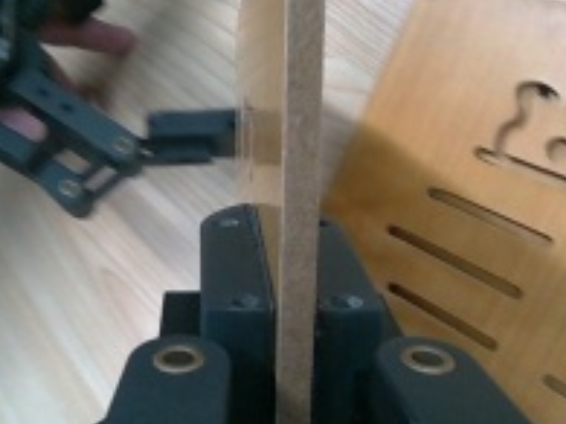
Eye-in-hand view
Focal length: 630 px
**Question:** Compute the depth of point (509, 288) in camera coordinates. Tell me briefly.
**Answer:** 0.169 meters from the camera.

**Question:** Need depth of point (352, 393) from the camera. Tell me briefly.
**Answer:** Maybe 0.082 meters.

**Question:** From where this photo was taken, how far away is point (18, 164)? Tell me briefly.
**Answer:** The camera is 0.200 meters from point (18, 164).

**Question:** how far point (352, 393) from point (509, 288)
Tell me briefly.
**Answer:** The distance is about 0.100 meters.

